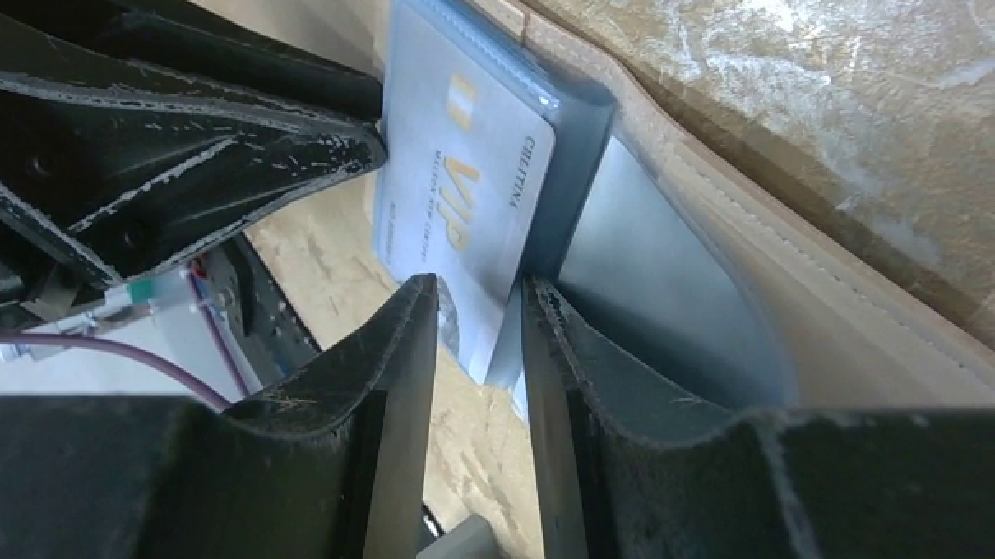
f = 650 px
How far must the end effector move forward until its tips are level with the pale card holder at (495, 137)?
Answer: approx. 0.013 m
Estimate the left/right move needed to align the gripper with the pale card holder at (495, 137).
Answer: 0.004 m to the right
